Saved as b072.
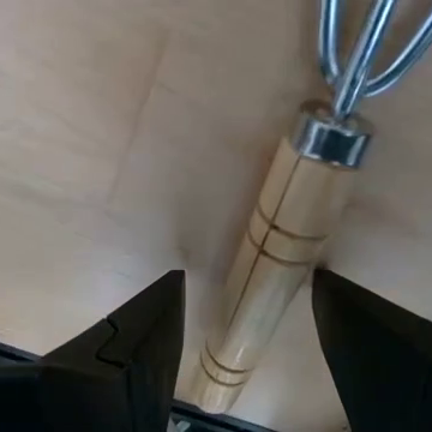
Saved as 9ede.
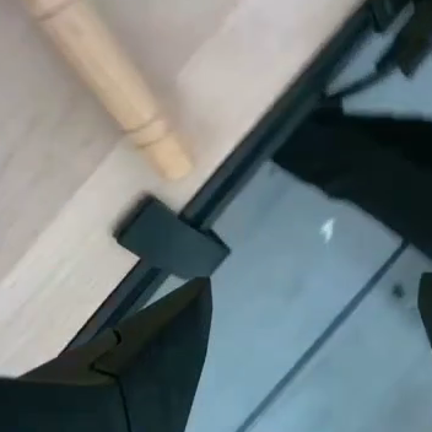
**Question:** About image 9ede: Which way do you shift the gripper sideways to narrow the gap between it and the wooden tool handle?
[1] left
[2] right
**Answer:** 1

